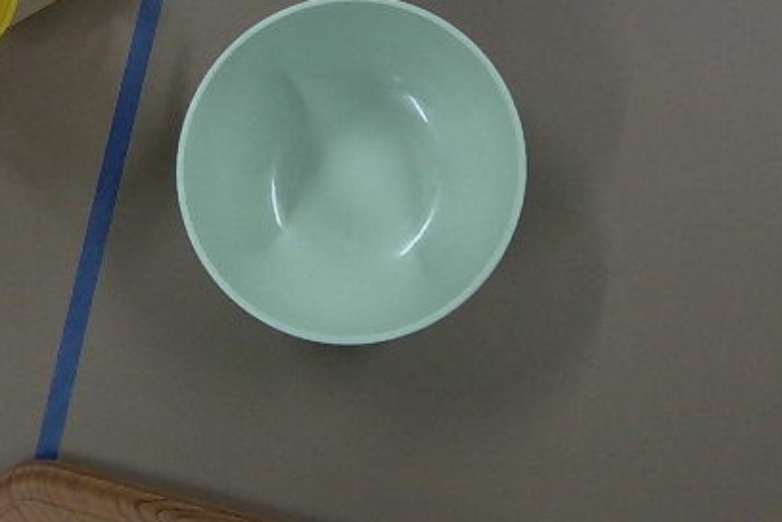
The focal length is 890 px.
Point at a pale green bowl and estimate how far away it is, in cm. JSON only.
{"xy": [355, 164], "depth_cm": 38.8}
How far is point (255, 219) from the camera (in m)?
0.374
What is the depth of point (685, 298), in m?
0.377
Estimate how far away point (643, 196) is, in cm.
38.5
